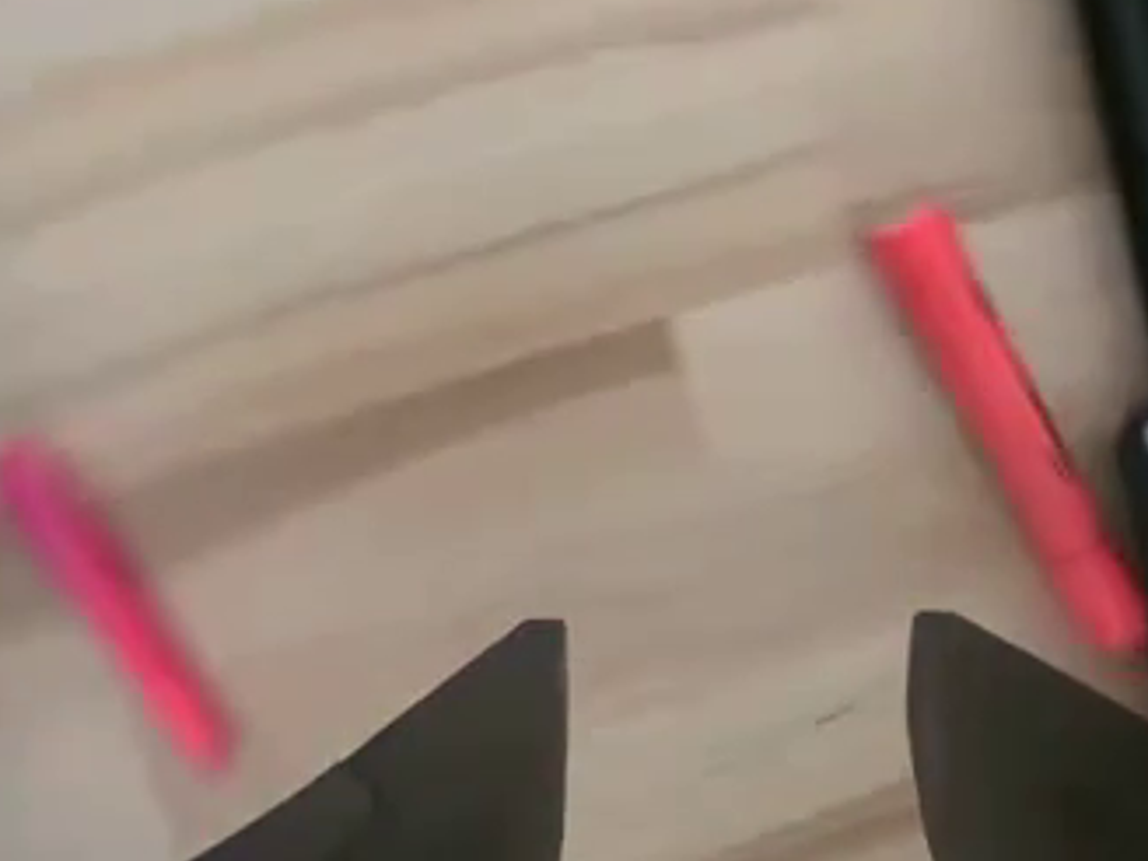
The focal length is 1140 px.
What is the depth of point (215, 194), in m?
0.263
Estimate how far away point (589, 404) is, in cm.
27.7
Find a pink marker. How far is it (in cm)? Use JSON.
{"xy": [110, 600], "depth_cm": 26.2}
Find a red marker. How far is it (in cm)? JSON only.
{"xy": [1006, 432], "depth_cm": 27.6}
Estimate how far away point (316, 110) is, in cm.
26.4
